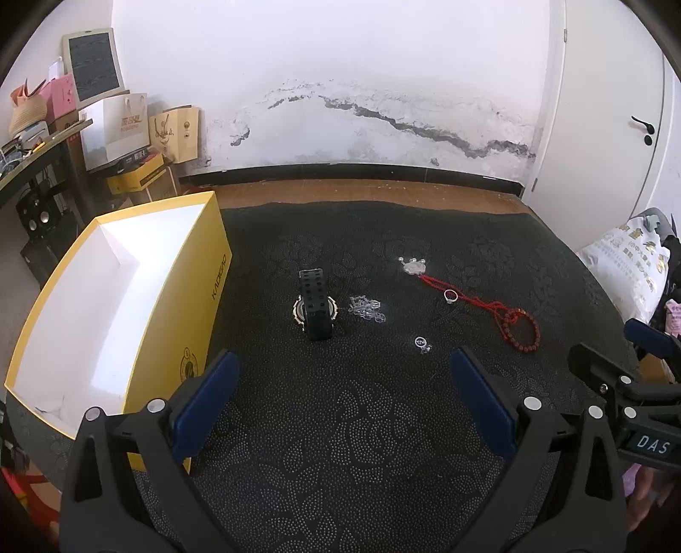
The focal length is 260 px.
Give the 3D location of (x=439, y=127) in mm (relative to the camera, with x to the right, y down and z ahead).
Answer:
(598, -908, 1335)

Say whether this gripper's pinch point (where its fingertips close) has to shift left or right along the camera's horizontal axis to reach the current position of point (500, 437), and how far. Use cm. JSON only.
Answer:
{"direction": "right", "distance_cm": 5.1}

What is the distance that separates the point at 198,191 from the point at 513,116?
2.056 m

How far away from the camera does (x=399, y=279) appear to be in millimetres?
337

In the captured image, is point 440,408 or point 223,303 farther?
point 223,303

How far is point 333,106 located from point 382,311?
1.386 meters

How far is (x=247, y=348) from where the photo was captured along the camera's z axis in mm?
259

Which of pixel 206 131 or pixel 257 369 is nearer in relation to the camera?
pixel 257 369

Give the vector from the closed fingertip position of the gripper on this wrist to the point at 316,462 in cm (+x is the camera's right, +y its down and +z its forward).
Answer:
(-2.1, 12.4, 4.9)

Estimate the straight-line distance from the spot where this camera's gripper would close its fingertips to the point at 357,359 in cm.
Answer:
13.5

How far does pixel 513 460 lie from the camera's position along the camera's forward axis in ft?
0.143

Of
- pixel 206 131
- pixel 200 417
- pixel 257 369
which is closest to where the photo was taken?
pixel 200 417

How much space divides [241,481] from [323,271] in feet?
0.880

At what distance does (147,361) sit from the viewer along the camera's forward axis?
139 mm

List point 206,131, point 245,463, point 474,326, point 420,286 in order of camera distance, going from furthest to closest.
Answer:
point 206,131 > point 420,286 > point 474,326 > point 245,463

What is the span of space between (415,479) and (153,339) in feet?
0.783

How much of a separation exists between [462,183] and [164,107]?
2038mm

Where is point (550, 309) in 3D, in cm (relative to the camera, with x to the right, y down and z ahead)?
(31.5, 5.2, 29.8)

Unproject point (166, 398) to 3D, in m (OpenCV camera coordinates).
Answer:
(-0.134, 0.094, 0.151)

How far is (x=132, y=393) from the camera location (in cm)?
11.4

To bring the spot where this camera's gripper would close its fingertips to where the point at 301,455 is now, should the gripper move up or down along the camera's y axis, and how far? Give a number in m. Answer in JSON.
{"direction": "down", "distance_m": 0.120}

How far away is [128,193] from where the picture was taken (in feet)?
3.123

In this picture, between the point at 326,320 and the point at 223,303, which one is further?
the point at 223,303

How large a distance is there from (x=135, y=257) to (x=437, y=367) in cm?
47.0

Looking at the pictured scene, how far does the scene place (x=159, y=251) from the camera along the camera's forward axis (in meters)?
0.335

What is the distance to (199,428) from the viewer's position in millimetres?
69

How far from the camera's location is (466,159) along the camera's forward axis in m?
1.469
